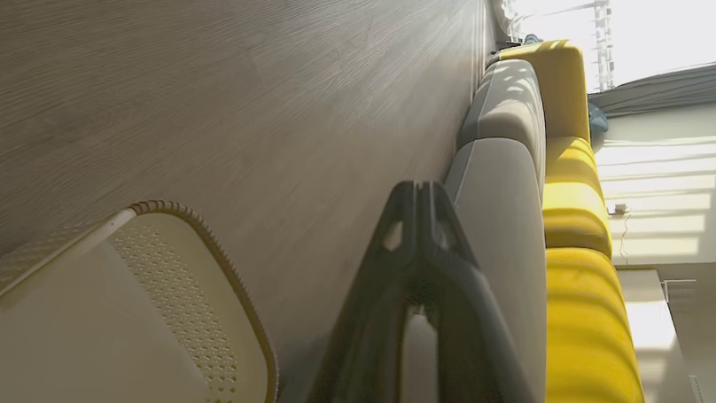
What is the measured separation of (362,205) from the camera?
113.9 centimetres

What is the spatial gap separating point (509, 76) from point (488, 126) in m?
0.685

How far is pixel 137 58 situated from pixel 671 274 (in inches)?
100.56

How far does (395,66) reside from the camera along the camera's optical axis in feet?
4.599

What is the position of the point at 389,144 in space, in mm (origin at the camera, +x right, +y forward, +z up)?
(94, 1310, 172)

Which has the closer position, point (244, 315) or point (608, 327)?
point (244, 315)

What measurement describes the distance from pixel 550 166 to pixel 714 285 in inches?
42.76

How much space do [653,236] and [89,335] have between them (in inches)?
105.38

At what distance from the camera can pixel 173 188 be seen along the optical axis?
63.6 centimetres

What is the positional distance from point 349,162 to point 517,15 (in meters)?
3.206

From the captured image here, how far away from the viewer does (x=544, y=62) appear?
9.090 feet

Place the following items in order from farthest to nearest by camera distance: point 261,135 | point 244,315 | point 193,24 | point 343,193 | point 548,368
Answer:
point 548,368, point 343,193, point 261,135, point 193,24, point 244,315

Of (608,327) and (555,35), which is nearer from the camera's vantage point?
(608,327)

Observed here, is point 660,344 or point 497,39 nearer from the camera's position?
point 660,344

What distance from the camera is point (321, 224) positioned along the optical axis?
0.959 m

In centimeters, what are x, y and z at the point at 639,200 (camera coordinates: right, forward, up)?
(181.2, 257.8, -1.3)

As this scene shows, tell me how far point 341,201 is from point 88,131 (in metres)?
0.576

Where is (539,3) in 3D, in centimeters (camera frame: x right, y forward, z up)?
(156.3, 341.1, 172.9)

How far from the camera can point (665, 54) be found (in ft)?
10.626

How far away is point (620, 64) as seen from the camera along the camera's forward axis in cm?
340.9

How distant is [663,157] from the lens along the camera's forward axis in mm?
2884

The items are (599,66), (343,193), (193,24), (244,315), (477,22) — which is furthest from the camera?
(599,66)

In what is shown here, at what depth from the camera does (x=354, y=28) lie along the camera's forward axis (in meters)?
1.152
